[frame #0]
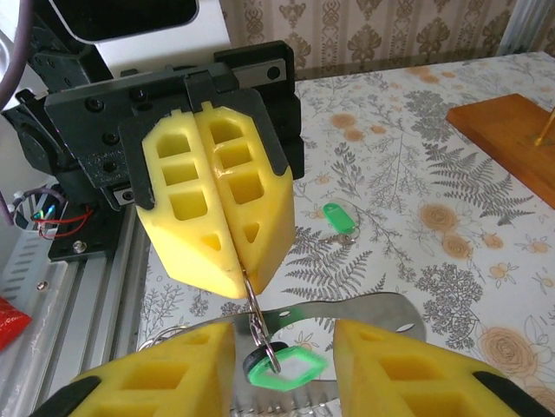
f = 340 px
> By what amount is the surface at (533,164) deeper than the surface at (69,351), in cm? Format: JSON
{"value_cm": 10.3}
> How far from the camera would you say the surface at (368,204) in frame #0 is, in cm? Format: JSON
{"value_cm": 39.5}
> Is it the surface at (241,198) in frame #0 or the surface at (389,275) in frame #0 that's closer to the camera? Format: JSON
{"value": "surface at (241,198) in frame #0"}
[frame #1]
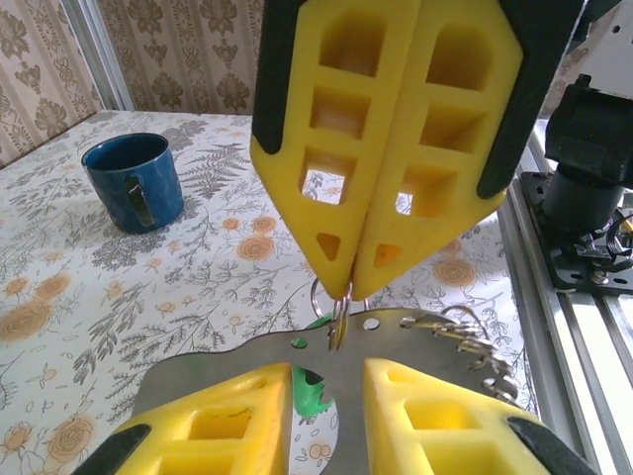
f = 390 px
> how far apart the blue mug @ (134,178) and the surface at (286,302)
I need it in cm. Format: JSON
{"value_cm": 19.6}
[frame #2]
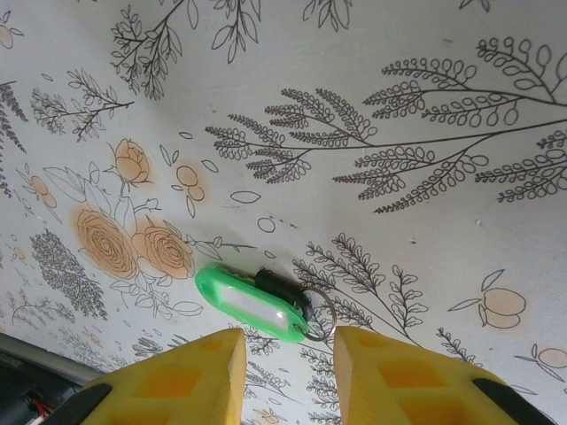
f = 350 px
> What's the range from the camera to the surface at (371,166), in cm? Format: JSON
{"value_cm": 8.7}
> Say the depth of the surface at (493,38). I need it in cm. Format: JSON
{"value_cm": 6.4}
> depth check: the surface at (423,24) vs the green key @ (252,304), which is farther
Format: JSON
{"value": "green key @ (252,304)"}
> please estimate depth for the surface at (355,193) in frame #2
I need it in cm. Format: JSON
{"value_cm": 9.2}
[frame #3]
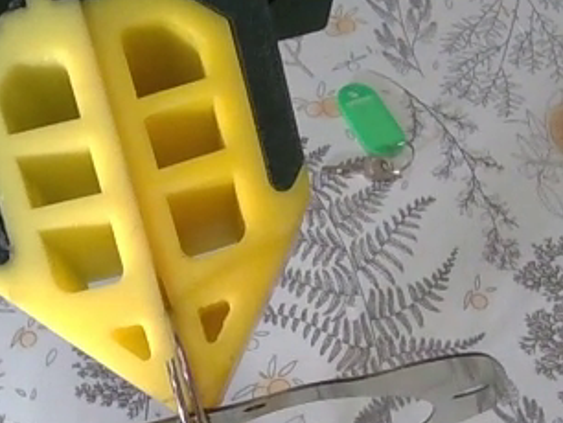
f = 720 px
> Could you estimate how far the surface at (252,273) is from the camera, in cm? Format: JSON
{"value_cm": 10.7}
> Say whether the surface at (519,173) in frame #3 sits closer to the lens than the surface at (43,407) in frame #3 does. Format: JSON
{"value": false}
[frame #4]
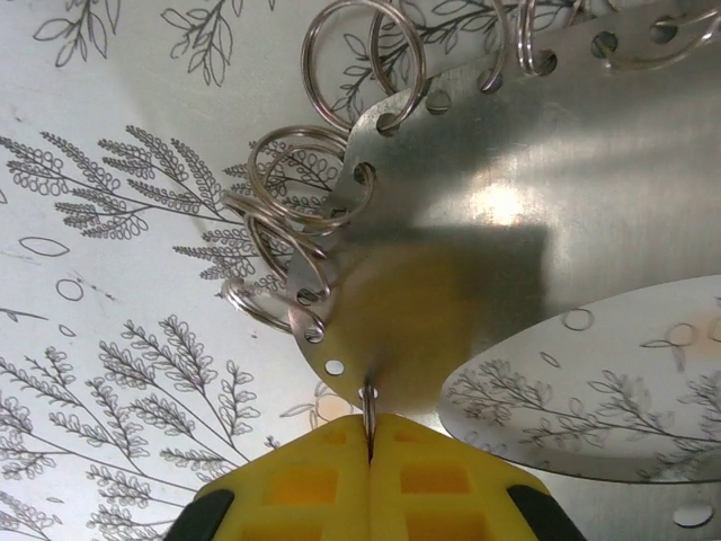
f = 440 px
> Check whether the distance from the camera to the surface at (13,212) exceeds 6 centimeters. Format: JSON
{"value": true}
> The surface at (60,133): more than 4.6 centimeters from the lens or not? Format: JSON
{"value": true}
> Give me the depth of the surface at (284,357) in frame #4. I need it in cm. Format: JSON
{"value_cm": 10.5}
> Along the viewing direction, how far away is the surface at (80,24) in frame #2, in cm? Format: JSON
{"value_cm": 10.7}
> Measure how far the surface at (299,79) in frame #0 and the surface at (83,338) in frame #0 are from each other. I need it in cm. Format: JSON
{"value_cm": 59.1}
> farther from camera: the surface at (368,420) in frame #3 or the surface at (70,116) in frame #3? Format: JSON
{"value": "surface at (368,420) in frame #3"}
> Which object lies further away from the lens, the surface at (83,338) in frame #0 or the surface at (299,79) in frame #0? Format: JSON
{"value": "surface at (299,79) in frame #0"}
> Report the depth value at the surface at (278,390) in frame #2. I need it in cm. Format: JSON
{"value_cm": 15.6}
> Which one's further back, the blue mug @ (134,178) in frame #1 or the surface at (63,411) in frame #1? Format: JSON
{"value": "blue mug @ (134,178) in frame #1"}
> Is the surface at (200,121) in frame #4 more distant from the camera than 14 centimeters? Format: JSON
{"value": false}
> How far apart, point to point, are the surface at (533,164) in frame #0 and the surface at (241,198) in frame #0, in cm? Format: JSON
{"value_cm": 43.0}
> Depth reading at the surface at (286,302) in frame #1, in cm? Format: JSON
{"value_cm": 35.0}
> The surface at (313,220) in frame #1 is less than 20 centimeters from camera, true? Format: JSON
{"value": true}
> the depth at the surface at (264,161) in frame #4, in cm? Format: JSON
{"value_cm": 8.9}
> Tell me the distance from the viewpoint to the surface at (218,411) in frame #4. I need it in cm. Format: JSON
{"value_cm": 11.3}
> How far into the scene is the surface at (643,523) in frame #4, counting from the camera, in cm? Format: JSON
{"value_cm": 11.5}
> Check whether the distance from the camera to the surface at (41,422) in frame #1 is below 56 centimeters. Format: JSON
{"value": true}
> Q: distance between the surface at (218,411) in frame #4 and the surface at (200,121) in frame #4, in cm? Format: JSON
{"value_cm": 7.1}
